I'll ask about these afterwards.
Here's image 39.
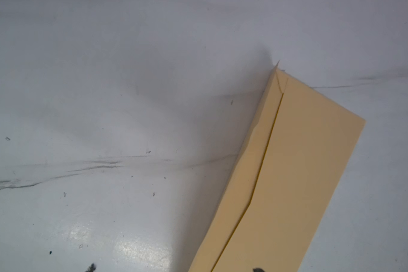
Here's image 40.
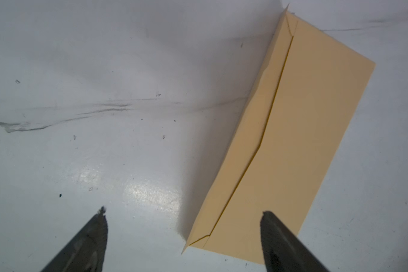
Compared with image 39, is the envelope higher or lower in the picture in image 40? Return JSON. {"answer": "higher"}
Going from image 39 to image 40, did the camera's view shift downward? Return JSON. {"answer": "yes"}
